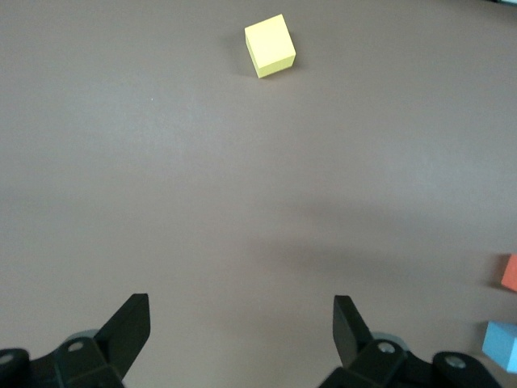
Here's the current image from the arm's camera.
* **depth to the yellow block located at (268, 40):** 19 in
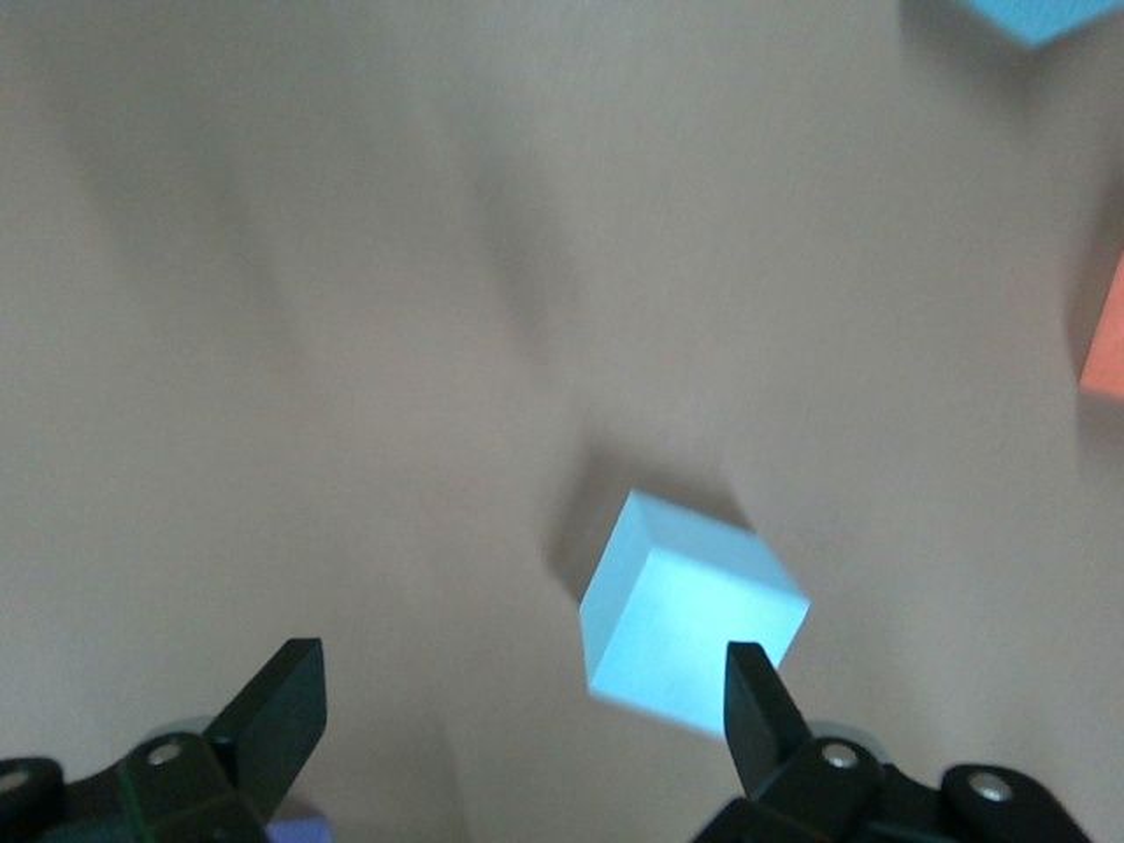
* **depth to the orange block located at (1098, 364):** 11 in
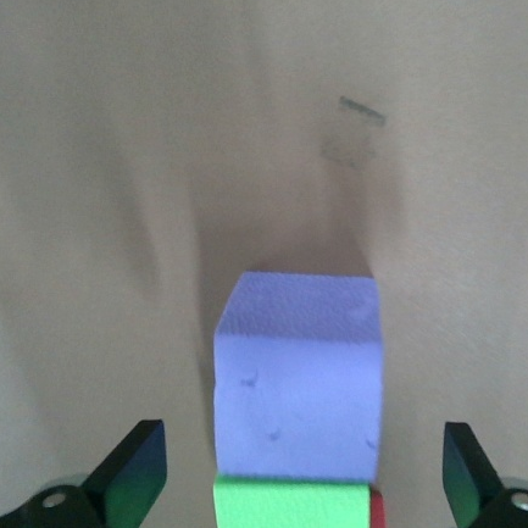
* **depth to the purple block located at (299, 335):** 6 in
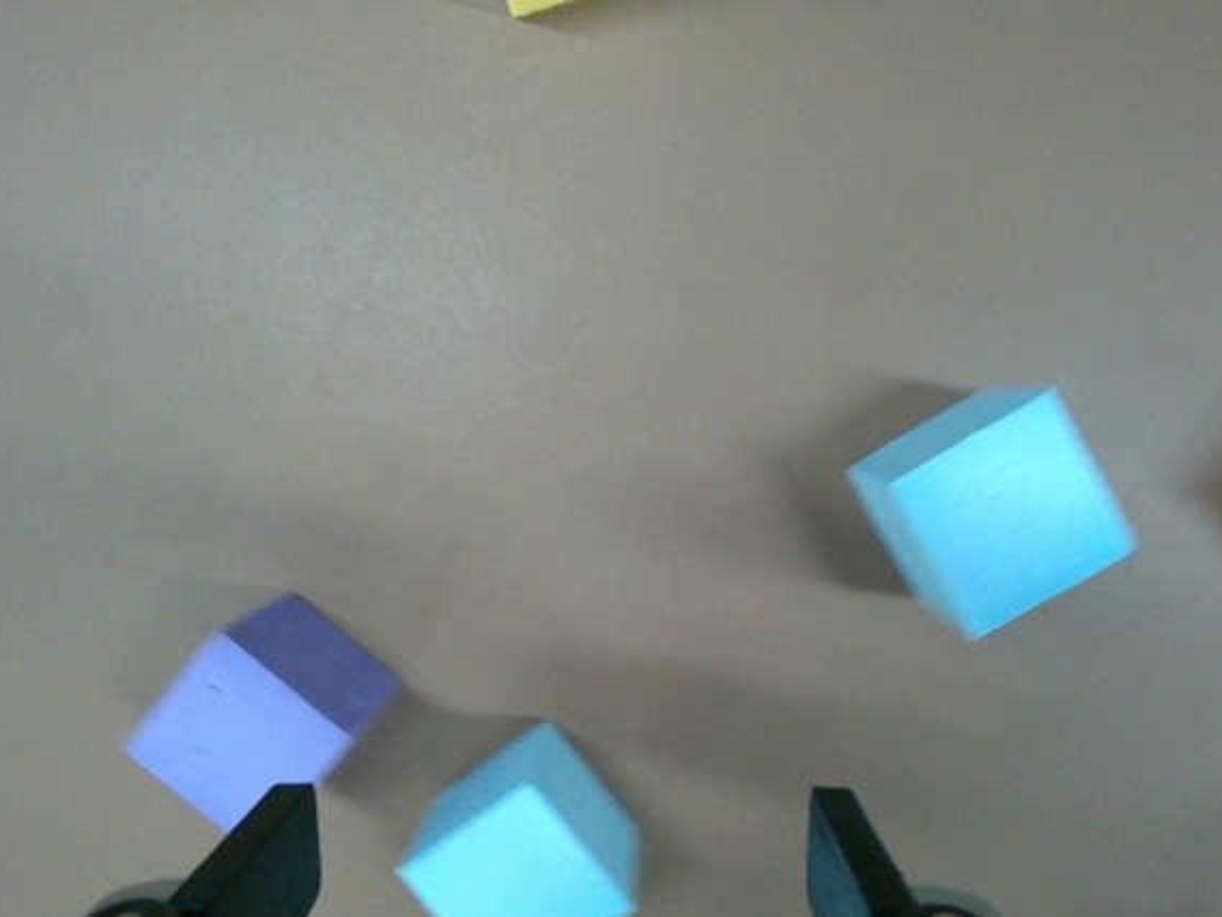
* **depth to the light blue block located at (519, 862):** 12 in
